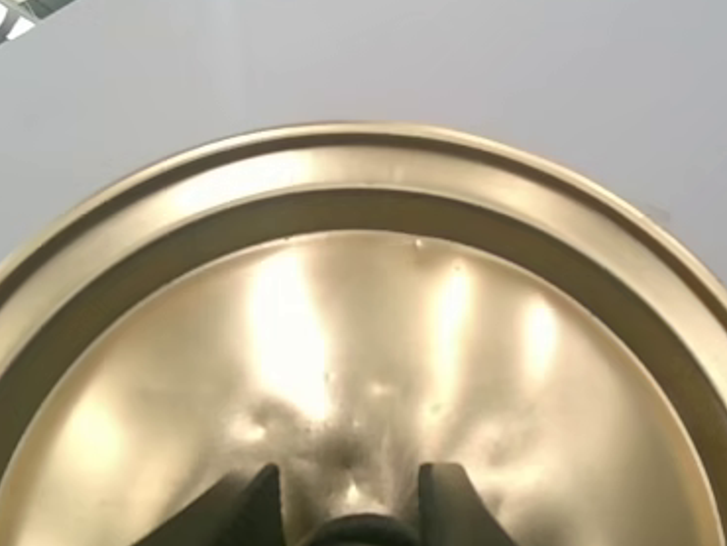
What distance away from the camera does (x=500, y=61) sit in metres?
0.326

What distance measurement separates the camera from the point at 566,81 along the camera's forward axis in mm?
318

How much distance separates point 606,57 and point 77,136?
22.4 centimetres

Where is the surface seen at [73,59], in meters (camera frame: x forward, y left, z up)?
(0.350, 0.126, 0.093)

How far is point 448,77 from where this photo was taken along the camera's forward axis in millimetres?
325

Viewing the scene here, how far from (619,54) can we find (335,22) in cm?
12.4

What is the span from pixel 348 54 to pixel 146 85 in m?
0.088

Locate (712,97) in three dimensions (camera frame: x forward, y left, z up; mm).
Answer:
(305, -143, 73)

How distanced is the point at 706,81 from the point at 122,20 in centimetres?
25.6

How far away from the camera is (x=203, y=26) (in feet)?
1.142

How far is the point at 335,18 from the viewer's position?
0.342 m

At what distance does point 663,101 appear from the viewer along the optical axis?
307 mm

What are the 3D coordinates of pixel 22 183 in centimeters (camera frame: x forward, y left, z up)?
(32.7, 13.9, 3.6)

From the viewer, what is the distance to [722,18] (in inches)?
12.68

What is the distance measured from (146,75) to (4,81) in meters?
0.064

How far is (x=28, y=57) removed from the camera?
0.354 metres

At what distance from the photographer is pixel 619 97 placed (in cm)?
31.0
